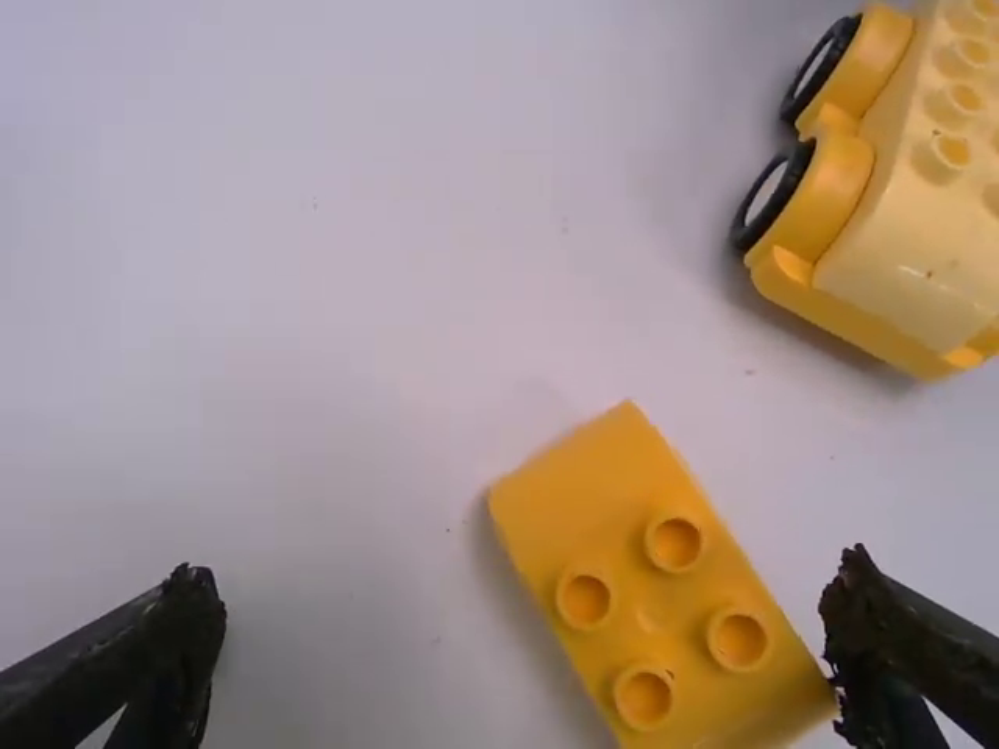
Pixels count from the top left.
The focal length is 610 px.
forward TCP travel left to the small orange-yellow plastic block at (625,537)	0.7 centimetres
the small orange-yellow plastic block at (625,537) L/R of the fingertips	right
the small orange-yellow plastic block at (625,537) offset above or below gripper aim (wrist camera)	0.7 centimetres up
